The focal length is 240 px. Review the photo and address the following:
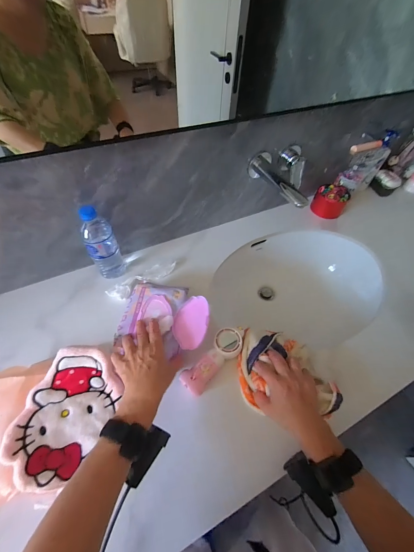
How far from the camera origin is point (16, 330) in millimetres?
517

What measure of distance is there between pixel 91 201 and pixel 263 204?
483 millimetres

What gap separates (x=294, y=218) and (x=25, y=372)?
31.76 inches

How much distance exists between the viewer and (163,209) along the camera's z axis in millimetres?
601

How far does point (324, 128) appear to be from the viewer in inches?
25.39

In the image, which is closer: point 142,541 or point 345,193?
point 142,541

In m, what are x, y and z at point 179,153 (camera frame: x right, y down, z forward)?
(-0.058, -0.263, 0.513)

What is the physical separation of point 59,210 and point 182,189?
271 mm

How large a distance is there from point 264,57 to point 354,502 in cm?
173.5

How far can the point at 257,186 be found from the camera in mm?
676

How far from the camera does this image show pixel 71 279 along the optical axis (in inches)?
22.70

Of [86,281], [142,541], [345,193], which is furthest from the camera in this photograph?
[345,193]

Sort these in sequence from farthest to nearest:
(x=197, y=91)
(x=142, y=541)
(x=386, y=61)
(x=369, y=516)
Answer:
(x=197, y=91), (x=386, y=61), (x=142, y=541), (x=369, y=516)

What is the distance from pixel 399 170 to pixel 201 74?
1.637 m

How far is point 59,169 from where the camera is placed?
43.6 centimetres

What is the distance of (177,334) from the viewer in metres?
0.456

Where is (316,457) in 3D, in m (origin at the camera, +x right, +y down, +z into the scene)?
(0.159, 0.264, 0.348)

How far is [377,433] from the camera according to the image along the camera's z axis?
45.76 inches

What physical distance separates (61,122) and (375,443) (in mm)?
1925

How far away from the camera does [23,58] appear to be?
686 mm

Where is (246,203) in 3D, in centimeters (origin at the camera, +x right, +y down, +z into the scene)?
(11.7, -21.7, 71.3)

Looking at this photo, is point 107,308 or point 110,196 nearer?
point 110,196

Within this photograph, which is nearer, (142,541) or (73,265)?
(142,541)
